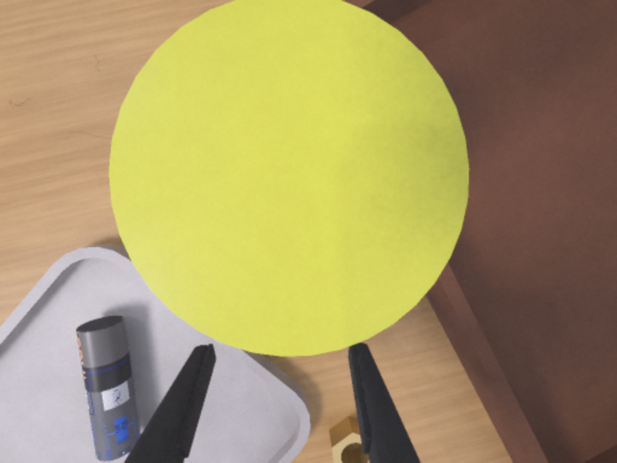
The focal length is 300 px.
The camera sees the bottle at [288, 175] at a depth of 1 inch.
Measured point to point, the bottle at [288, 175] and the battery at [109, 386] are 7 inches apart.
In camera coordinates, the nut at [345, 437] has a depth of 7 inches.
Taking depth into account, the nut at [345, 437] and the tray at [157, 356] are 5 inches apart.
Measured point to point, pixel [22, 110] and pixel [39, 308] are 4 inches apart.
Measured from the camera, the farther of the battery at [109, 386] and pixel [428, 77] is the battery at [109, 386].
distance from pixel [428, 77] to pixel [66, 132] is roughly 8 inches
